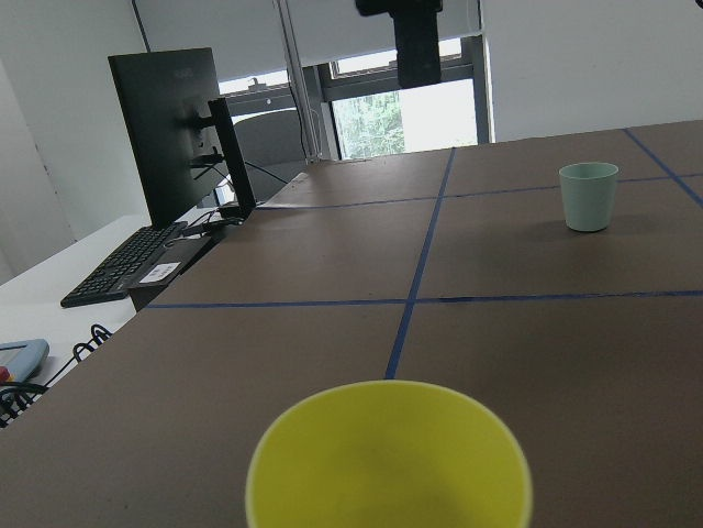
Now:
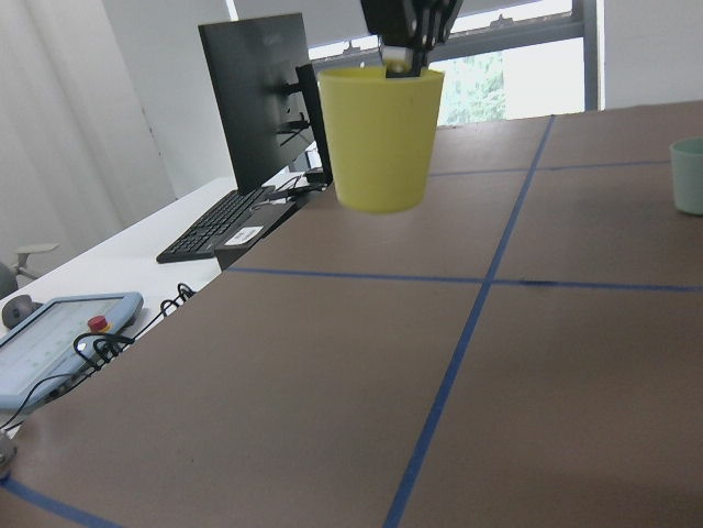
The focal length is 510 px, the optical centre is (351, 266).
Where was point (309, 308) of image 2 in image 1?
[238, 339]
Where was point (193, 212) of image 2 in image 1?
[99, 252]
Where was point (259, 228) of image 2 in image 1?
[176, 264]
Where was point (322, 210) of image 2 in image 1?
[241, 243]
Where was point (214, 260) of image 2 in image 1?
[128, 300]
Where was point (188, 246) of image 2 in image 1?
[96, 288]
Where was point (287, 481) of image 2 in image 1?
[232, 513]
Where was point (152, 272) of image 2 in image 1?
[56, 317]
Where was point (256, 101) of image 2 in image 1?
[169, 135]
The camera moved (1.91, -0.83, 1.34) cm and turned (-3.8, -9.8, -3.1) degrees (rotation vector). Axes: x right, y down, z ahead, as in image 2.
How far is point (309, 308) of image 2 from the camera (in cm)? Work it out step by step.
Match in image 1: (238, 339)
Lens distortion: small
With the camera's turn undone = (238, 339) rotated by (3.8, 9.8, 3.1) degrees = (325, 300)
Parallax in x = 325 - 309 = 16 px
Pixels from centre = 325 - 351 = -26 px
Depth = (focal length * move right - pixels from centre * move ahead) / parallax = (510 * 1.91 - (-26) * 1.34) / 16 = (974.1 - (-34.84)) / 16 = 1008.94 / 16 = 63.1 cm
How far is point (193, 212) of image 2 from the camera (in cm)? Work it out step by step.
Match in image 1: (99, 252)
Lens distortion: small
With the camera's turn undone = (99, 252) rotated by (3.8, 9.8, 3.1) degrees = (201, 209)
Parallax in x = 201 - 193 = 8 px, too small to triangulate
Depth ~ 142.7 cm
